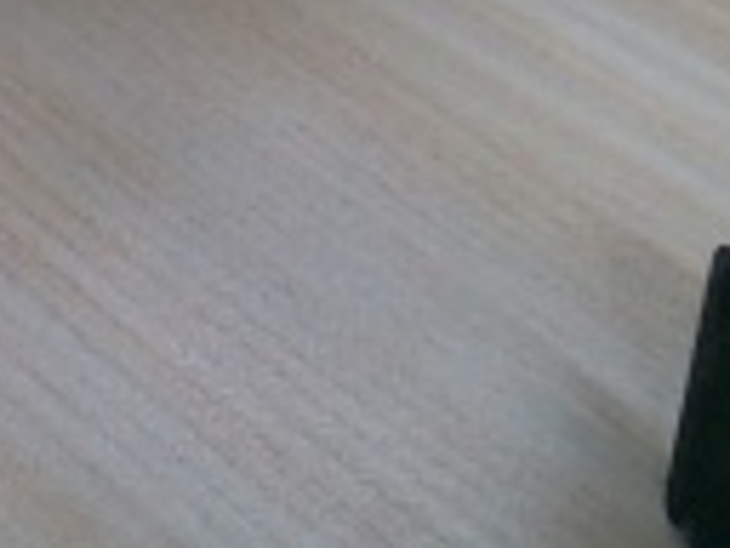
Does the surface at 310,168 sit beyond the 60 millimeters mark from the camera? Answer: yes
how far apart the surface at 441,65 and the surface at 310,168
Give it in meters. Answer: 0.019
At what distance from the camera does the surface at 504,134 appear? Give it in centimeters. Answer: 12.7
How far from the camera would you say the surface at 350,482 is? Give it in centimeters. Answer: 10.9
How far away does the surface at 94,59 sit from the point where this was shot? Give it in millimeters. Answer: 120
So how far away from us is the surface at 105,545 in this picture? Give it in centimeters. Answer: 10.2
